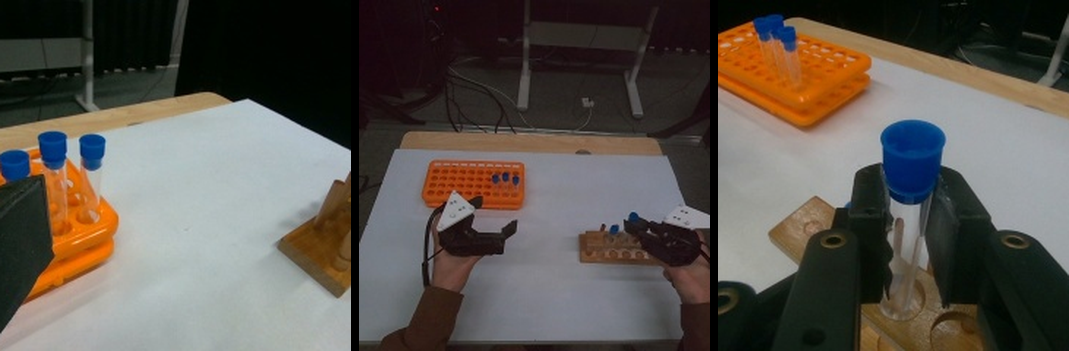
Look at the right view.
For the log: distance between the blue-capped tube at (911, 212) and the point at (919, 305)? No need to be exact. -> 3 inches.
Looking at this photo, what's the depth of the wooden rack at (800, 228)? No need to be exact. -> 7 inches.
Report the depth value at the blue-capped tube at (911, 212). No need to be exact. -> 3 inches.
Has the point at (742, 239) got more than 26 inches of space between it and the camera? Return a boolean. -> False
